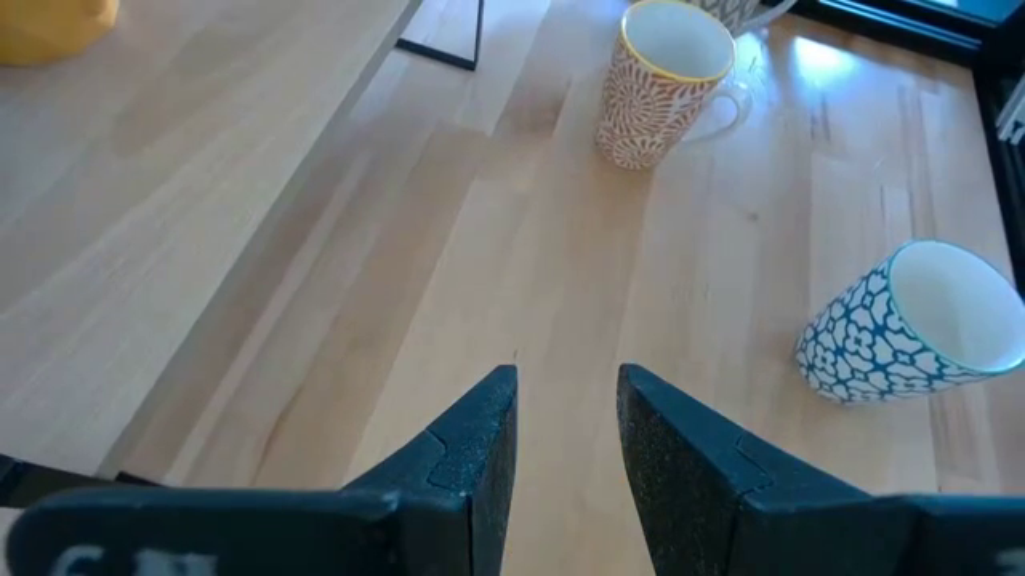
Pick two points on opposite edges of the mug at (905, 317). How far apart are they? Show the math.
True span ≈ 8.1 cm
Edges: (890, 257), (925, 392)
Span in pixels = √((925 − 890)² + (392 − 257)²) = 139 px
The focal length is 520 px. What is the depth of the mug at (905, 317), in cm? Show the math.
Depth = focal length × true span / span in pixels = 520 × 8.1 / 139 = 30.3 cm
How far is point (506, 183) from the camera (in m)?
0.420
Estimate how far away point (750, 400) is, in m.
0.363
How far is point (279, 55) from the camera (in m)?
0.248
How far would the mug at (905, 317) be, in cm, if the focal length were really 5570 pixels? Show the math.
Depth = focal length × true span / span in pixels = 5570 × 8.1 / 139 = 324.6 cm
